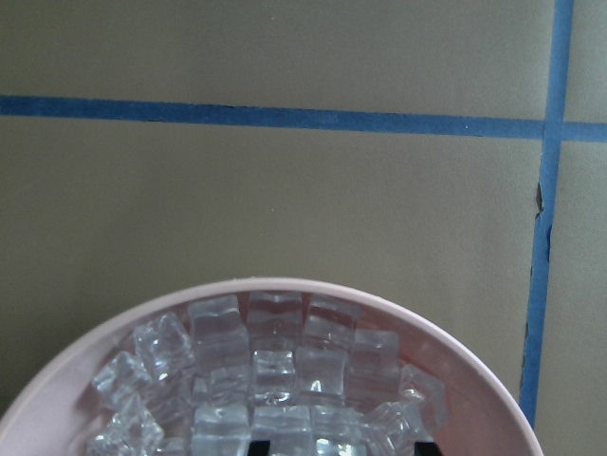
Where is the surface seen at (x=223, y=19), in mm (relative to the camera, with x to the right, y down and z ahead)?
(-41, -105, 222)

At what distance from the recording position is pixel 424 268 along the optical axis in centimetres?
23.9

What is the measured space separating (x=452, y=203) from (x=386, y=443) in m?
0.124

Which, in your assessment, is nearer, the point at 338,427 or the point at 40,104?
the point at 338,427

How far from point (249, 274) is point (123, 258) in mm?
66

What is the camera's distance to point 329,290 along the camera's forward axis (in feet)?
0.455

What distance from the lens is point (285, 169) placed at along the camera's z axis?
0.231 meters

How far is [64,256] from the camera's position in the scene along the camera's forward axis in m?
0.229

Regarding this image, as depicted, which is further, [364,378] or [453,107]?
[453,107]

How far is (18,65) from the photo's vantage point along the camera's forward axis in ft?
0.719

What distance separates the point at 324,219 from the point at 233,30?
107 mm

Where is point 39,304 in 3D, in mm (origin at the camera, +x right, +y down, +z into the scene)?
(-139, 41, 230)

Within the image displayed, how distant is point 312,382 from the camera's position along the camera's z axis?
18.8 cm

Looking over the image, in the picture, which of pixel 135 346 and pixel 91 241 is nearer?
pixel 135 346

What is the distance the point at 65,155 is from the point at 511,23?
0.791ft

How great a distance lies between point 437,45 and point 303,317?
15.5 cm

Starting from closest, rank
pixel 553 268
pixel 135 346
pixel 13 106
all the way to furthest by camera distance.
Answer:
pixel 135 346
pixel 13 106
pixel 553 268

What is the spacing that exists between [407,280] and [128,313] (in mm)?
152

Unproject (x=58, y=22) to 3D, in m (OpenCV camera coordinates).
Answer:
(-0.123, -0.102, 0.218)

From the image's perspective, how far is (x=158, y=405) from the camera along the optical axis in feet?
0.620

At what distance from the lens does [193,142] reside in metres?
0.227

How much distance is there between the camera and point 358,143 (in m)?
0.231

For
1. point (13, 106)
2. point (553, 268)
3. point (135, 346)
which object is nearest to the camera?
point (135, 346)
